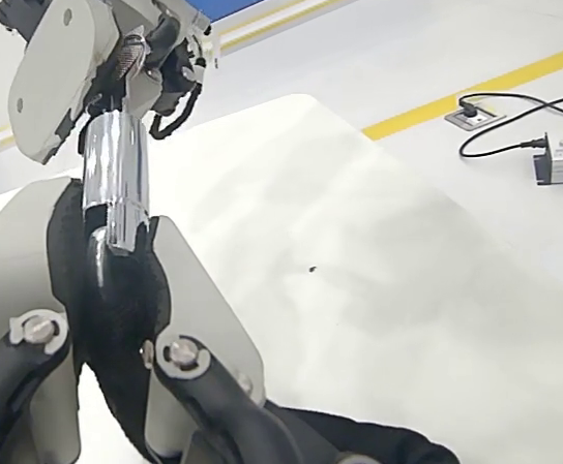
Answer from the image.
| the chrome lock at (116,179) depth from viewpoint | 12.2 centimeters |
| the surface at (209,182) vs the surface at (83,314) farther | The surface at (209,182) |
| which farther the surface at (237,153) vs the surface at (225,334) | The surface at (237,153) |
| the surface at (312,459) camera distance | 8.4 centimeters |
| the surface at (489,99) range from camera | 173.8 centimeters |
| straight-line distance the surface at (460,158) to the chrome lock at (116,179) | 152.7 centimeters |
